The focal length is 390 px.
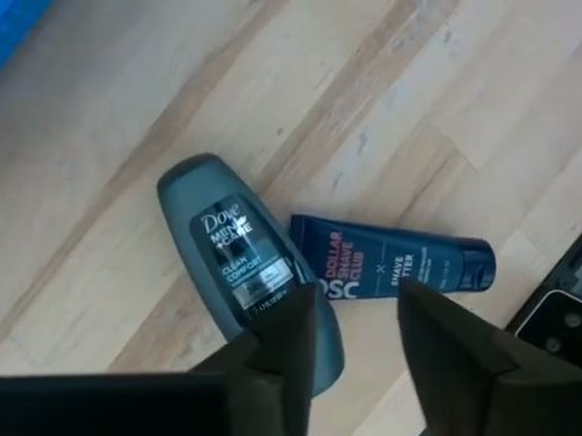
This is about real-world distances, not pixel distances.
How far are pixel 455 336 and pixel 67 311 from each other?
16.5 centimetres

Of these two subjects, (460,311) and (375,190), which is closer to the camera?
(460,311)

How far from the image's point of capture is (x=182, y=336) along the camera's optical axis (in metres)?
0.188

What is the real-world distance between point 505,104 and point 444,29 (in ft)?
0.173

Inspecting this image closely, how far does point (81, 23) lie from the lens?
0.151m

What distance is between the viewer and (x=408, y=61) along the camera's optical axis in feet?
0.599

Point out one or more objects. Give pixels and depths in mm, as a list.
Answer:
- navy Dollar Shave Club tube [394,267]: 185 mm
- grey Dove deodorant [230,247]: 151 mm

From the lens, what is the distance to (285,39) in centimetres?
16.8

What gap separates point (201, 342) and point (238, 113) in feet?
0.357

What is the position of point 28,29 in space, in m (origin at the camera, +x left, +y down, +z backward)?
(0.090, -0.065, -0.141)

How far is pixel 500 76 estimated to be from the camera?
19.5 centimetres

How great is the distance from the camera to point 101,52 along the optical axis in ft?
0.507

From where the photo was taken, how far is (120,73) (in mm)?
158

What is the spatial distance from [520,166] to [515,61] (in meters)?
0.056

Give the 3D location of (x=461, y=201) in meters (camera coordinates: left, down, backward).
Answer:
(-0.093, -0.009, -0.207)

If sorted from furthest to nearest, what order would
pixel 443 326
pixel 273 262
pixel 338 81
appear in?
pixel 338 81, pixel 273 262, pixel 443 326

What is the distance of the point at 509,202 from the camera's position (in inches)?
8.45

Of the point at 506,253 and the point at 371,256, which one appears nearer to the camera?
the point at 371,256
